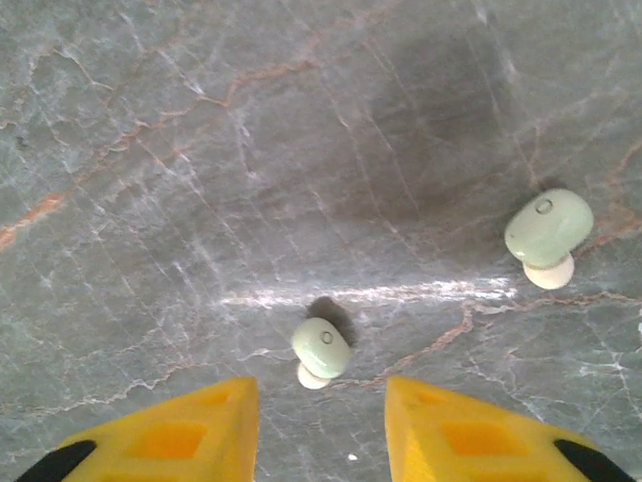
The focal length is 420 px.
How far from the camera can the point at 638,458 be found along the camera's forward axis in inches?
5.19

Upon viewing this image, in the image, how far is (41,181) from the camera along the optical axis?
15.8 centimetres

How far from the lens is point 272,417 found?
0.168 m

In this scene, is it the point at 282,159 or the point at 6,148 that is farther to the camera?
the point at 6,148

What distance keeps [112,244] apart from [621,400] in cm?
18.2

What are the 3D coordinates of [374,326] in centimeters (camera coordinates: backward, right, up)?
(-14.1, 1.8, -2.9)

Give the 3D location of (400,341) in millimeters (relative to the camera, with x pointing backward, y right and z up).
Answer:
(-140, 27, -34)

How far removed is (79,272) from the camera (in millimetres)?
169

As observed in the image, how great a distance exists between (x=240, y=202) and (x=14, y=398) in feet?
0.581

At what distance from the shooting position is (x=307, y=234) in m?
0.136

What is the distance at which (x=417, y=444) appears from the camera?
0.214ft

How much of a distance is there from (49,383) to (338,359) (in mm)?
154

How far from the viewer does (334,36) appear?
0.371ft

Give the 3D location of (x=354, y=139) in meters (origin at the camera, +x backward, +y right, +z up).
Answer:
(-0.121, 0.010, 0.029)

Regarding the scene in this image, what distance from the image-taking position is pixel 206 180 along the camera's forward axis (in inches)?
5.47

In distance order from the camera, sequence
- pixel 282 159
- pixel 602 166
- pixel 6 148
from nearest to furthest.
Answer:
pixel 602 166
pixel 282 159
pixel 6 148

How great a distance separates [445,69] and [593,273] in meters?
0.070

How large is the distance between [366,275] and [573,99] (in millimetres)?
75

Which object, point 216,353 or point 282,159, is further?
point 216,353

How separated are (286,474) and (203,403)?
123 millimetres

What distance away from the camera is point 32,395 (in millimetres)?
207

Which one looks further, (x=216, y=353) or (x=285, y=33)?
(x=216, y=353)

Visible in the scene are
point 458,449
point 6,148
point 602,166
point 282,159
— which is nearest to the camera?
point 458,449
